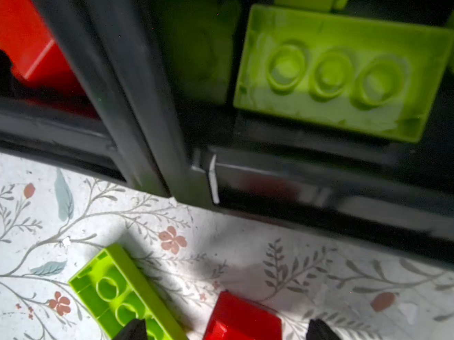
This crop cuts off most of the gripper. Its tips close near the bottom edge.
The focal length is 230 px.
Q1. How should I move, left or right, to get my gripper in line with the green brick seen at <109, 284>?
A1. Left.

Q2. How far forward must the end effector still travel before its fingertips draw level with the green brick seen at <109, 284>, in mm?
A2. 29 millimetres.

